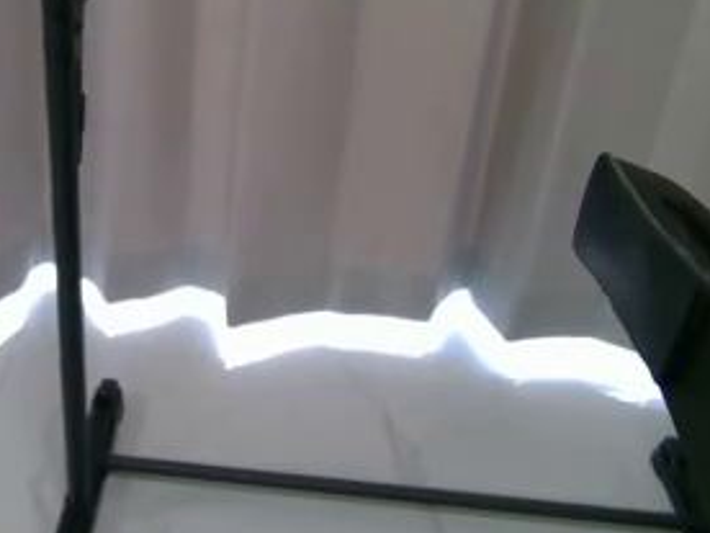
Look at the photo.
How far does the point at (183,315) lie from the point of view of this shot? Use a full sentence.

The point at (183,315) is at a depth of 1228mm.

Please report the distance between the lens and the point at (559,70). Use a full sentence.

In this image, the depth of the point at (559,70) is roughly 1104mm.

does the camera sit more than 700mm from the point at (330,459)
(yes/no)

yes

